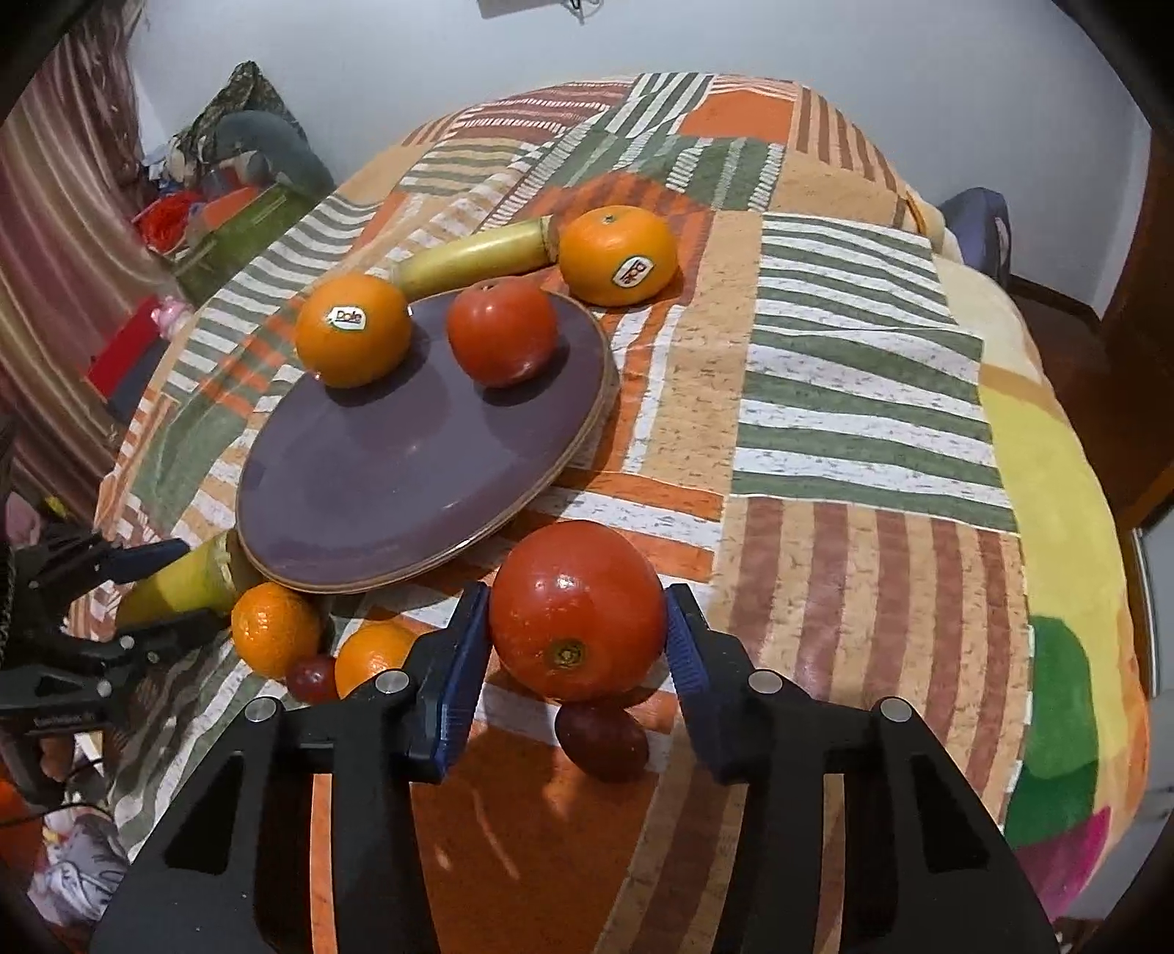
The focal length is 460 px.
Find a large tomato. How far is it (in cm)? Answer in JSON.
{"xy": [577, 601], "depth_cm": 9.5}
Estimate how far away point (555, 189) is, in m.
0.333
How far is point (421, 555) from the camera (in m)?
0.138
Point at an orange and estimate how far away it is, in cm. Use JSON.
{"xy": [617, 253], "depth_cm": 19.5}
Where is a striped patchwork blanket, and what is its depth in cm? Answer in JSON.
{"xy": [837, 439], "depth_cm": 15.8}
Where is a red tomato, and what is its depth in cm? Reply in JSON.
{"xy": [503, 326], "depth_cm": 17.0}
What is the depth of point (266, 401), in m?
0.236
